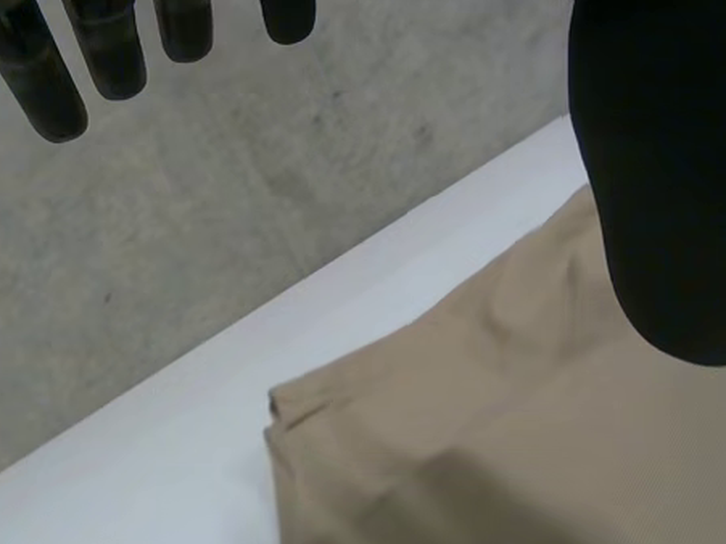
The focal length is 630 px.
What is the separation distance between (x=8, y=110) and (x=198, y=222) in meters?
0.215

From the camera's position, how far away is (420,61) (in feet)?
2.304

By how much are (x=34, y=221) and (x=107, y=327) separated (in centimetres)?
13.4

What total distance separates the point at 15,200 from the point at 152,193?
134 millimetres

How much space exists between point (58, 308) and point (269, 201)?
255 millimetres

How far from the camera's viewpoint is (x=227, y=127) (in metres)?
0.679

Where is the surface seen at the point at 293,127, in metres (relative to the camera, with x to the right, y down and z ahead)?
(-0.079, -0.163, 0.713)

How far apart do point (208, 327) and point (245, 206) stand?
145 mm

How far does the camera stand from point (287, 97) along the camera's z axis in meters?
0.705

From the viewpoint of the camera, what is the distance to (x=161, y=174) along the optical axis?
654mm

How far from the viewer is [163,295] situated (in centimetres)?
68.0

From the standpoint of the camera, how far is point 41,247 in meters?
0.610

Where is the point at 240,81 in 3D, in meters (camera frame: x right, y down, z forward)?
(-0.133, -0.206, 0.676)

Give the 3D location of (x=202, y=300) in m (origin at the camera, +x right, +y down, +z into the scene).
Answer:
(-0.183, 0.032, 0.703)

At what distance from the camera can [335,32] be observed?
0.718m

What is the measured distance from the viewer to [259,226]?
71.8 cm

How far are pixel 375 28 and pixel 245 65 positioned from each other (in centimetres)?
16.6

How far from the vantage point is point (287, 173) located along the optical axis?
720 millimetres
